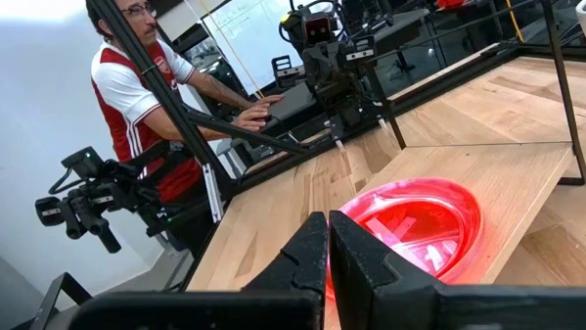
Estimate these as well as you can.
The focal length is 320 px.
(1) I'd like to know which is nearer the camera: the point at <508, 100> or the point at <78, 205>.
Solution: The point at <508, 100>
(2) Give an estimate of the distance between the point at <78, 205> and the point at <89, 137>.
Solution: 190.2 cm
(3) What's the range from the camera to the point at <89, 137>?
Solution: 232.8 cm
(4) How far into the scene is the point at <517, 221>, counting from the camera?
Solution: 24.4 cm
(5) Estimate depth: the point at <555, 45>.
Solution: 25.2 cm
